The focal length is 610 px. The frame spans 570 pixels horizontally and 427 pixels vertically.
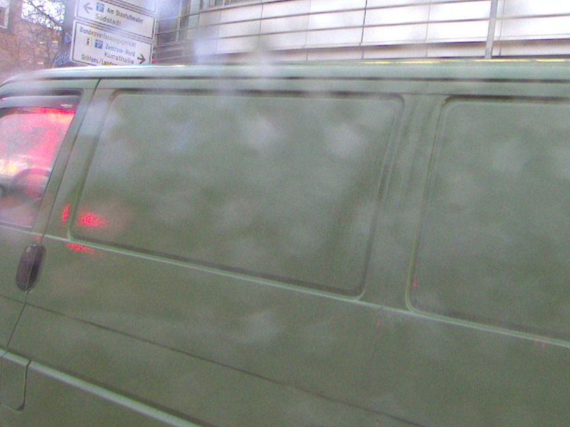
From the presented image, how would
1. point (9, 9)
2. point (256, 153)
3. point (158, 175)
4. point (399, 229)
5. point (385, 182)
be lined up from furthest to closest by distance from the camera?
point (9, 9)
point (158, 175)
point (256, 153)
point (399, 229)
point (385, 182)

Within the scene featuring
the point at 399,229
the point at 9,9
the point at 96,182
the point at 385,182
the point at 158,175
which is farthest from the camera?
the point at 9,9

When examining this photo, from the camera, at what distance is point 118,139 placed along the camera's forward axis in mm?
2109

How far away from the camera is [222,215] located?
1831mm

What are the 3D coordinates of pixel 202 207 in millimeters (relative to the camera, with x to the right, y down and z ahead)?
(-224, -16, 1706)

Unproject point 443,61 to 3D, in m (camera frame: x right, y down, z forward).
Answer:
(0.42, -0.39, 1.60)

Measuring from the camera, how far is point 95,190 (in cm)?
211

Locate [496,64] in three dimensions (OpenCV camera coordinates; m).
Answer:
(0.53, -0.36, 1.50)

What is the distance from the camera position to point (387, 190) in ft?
4.58

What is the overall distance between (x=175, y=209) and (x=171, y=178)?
0.13 meters

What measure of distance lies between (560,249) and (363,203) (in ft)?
1.68

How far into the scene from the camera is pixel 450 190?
1320 millimetres

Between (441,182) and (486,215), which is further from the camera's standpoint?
(441,182)

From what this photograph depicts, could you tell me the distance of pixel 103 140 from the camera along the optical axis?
6.98 ft

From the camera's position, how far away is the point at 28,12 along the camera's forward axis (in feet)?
50.1

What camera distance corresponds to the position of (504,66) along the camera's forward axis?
149 centimetres

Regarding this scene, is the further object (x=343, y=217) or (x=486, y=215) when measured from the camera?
(x=343, y=217)

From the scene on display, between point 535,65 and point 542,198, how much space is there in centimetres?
33

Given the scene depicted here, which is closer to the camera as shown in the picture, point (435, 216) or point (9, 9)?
point (435, 216)

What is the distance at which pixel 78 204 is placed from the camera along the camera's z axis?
6.96 ft

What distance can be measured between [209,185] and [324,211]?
0.38m

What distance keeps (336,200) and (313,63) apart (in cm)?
51

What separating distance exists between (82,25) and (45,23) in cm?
85
